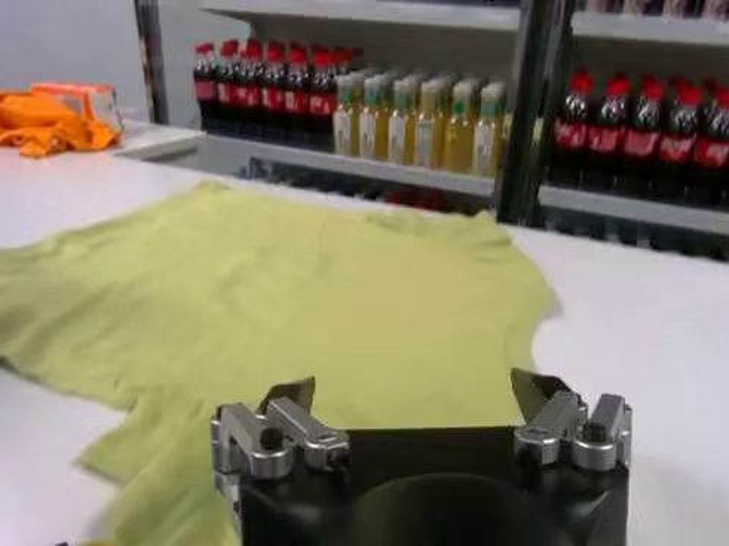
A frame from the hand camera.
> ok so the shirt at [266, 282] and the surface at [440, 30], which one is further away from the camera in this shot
the surface at [440, 30]
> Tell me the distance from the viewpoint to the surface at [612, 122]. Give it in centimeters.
102.0 centimeters
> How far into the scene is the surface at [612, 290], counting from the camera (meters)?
0.508 meters
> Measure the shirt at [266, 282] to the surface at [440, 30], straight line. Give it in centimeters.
113.5 centimeters
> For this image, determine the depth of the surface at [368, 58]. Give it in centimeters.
146.9 centimeters
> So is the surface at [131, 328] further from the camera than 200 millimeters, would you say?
yes
